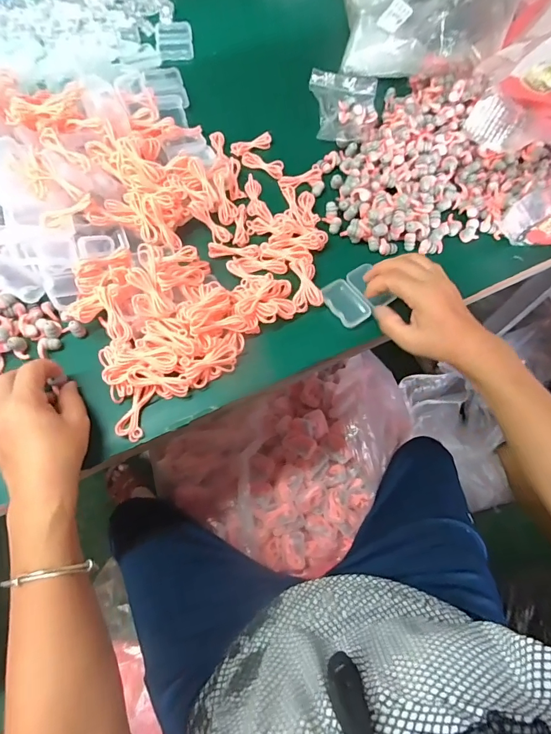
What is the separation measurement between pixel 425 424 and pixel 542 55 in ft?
2.486

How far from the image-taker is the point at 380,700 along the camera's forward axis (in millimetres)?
262

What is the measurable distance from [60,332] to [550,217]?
0.567 meters

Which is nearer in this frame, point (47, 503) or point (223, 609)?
point (47, 503)

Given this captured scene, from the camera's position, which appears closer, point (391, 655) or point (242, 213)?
point (391, 655)

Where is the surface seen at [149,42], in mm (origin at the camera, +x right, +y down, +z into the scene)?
(-195, -503, 624)

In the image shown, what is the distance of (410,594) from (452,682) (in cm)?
16.4

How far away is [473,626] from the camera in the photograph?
1.037 feet

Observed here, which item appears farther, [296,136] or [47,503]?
[296,136]

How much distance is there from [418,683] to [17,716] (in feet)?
0.866

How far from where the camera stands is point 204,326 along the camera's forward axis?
0.399 meters

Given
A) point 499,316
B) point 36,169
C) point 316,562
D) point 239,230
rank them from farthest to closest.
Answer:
point 499,316, point 316,562, point 239,230, point 36,169

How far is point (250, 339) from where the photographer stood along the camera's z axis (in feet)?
1.391

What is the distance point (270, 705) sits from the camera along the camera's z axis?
293mm

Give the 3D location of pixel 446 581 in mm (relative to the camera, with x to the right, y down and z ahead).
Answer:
(210, 263, 494)

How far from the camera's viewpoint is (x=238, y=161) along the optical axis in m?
0.527

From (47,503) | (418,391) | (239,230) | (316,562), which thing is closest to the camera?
(47,503)

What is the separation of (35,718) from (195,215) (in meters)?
0.449

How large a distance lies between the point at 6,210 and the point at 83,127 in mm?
165

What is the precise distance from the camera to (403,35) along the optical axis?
58.0 centimetres

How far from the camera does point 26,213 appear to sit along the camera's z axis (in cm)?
38.9

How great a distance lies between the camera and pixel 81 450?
1.101 ft

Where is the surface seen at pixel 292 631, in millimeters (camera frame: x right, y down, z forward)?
(16, 246, 375)
